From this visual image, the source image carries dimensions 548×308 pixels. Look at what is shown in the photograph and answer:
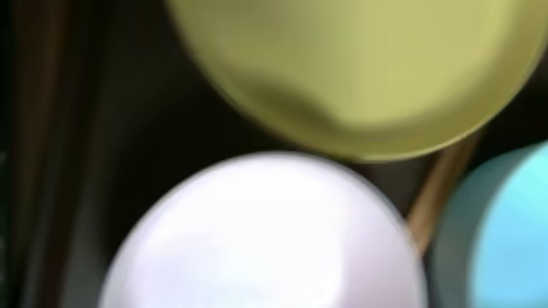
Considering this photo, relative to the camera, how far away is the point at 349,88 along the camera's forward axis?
260 mm

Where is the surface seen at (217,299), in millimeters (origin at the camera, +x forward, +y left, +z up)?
(243, 24, -61)

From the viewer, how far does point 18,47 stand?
21.5cm

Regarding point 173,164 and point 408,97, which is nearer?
point 173,164

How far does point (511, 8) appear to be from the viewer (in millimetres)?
276

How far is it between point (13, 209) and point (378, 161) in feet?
0.515

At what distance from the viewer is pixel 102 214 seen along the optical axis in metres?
0.228

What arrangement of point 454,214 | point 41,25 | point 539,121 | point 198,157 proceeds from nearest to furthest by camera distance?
point 41,25 → point 198,157 → point 454,214 → point 539,121

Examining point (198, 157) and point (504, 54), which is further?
point (504, 54)

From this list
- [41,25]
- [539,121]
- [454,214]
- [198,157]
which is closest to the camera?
[41,25]

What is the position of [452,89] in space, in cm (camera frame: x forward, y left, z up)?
(27.2, -8.2, 3.0)

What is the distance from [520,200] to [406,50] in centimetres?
9.6

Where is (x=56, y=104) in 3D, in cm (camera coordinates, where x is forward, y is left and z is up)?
(22.0, 8.5, 1.9)

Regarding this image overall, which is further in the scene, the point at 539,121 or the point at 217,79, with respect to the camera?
the point at 539,121

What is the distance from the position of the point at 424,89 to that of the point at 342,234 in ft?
0.263

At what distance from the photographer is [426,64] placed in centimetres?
27.1

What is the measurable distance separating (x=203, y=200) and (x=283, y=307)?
6.1 cm

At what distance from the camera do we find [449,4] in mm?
273

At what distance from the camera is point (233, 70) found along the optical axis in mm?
240

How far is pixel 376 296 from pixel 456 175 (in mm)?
75

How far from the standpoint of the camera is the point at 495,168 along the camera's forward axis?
10.16 inches

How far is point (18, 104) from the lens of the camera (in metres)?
0.216

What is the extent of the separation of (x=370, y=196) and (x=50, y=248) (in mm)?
125
